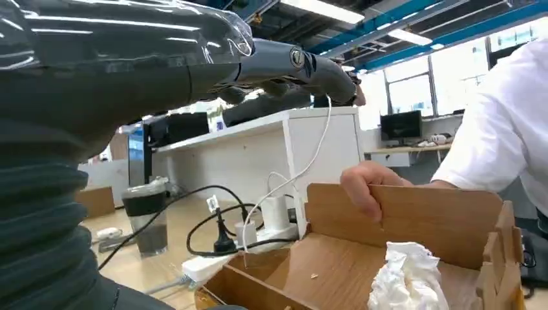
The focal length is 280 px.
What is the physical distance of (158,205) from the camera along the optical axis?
533 mm

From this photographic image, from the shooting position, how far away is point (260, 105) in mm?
533

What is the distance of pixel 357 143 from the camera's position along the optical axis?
1.723ft
